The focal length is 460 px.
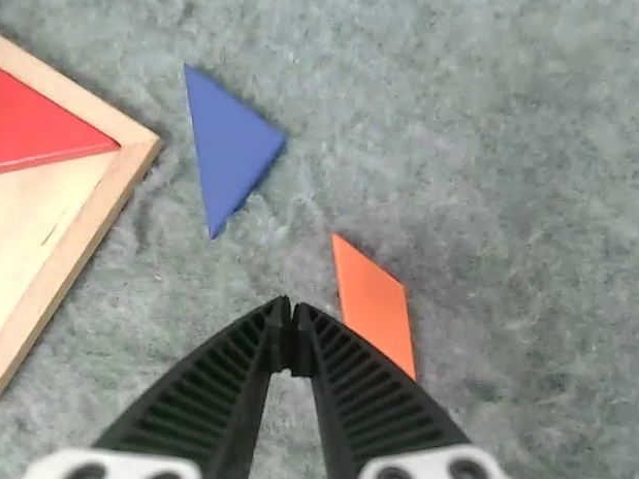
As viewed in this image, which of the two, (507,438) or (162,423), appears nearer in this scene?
(162,423)

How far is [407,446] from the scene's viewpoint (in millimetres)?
81

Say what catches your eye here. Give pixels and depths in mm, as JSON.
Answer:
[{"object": "orange parallelogram", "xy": [373, 301], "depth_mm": 182}]

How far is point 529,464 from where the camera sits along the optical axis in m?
0.192

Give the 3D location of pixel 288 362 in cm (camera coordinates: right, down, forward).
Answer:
(-0.8, 3.2, 12.1)

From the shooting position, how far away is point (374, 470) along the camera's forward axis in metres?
0.074

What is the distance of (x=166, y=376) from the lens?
9.6 centimetres

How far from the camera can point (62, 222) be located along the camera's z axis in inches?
7.01

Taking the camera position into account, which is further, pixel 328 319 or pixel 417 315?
pixel 417 315

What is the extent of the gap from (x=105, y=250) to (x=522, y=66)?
0.187 meters

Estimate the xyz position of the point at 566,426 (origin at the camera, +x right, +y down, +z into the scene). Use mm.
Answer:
(103, 78, 193)

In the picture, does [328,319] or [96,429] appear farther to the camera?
[96,429]

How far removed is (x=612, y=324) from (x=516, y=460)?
7.0cm

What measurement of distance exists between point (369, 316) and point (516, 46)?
5.15 inches

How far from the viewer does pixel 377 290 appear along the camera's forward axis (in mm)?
183

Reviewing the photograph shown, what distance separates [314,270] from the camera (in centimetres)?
18.7

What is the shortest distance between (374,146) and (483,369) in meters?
0.102

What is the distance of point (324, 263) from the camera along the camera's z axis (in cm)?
18.7
